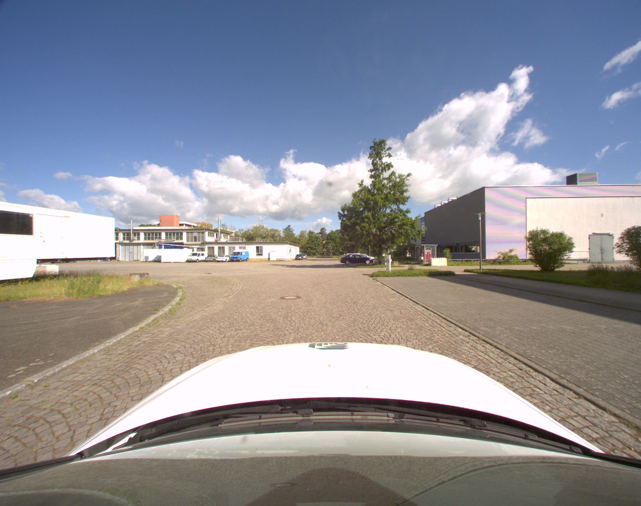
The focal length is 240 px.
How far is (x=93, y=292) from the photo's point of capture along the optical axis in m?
8.77

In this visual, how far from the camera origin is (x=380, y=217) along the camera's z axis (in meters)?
23.6

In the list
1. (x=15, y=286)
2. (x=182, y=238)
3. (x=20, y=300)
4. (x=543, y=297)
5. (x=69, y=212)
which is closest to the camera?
(x=543, y=297)

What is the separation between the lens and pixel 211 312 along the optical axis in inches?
264

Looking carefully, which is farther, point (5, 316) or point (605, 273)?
point (605, 273)

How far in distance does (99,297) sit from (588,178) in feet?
145

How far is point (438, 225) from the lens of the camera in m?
38.6

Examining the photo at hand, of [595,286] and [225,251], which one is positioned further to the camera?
[225,251]

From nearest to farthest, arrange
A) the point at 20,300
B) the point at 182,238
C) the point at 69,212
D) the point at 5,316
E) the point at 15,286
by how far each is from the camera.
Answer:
the point at 5,316 → the point at 20,300 → the point at 15,286 → the point at 69,212 → the point at 182,238

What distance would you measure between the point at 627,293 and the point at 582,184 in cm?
2961

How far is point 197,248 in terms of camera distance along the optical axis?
173ft

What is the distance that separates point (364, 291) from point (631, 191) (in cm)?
3728

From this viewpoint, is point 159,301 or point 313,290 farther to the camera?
point 313,290

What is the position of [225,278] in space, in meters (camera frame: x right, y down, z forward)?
(-6.91, 1.88, 16.72)

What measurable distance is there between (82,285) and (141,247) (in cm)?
5725

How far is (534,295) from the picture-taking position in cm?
793

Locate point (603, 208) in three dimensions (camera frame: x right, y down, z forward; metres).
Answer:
(30.77, -4.68, 26.52)

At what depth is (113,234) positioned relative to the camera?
593 inches

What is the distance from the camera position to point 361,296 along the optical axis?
876cm

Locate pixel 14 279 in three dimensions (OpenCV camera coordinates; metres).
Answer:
(-13.59, 1.20, 10.50)

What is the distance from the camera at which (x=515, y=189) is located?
2670cm

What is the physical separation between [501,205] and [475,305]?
26.1 metres

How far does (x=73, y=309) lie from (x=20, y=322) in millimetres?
1320
